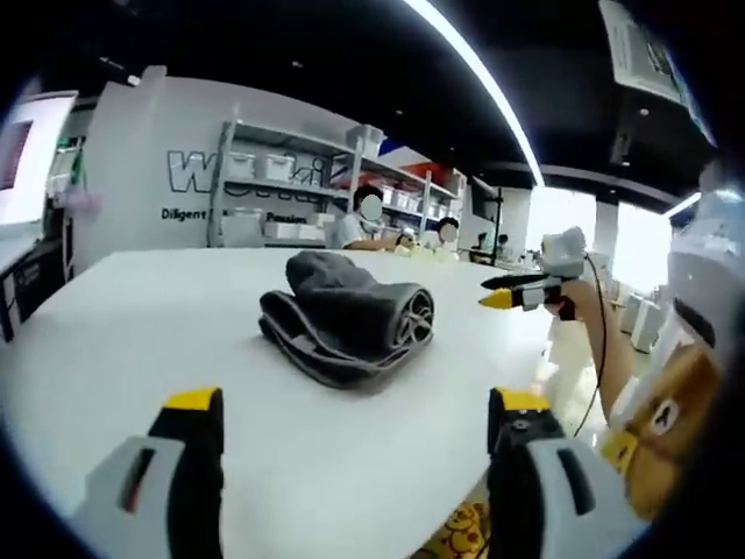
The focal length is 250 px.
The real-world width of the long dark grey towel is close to 19 centimetres.
